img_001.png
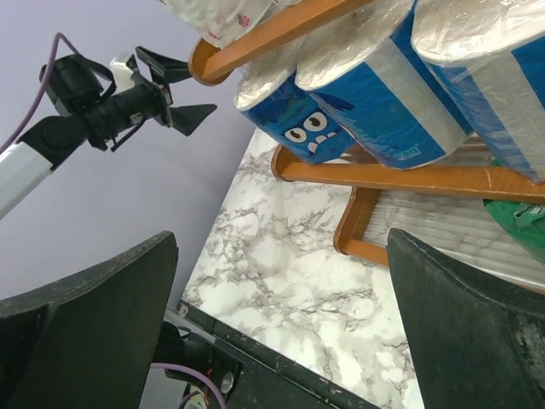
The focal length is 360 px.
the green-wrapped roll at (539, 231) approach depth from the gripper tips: 1.1 inches
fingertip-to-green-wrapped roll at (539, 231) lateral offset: right: 5.6 inches
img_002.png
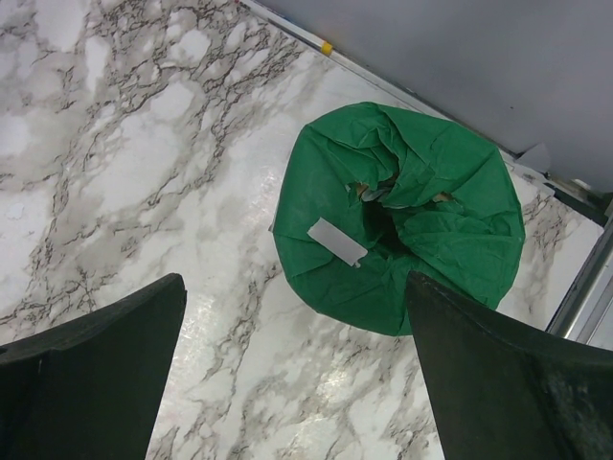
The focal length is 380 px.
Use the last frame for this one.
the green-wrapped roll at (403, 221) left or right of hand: right
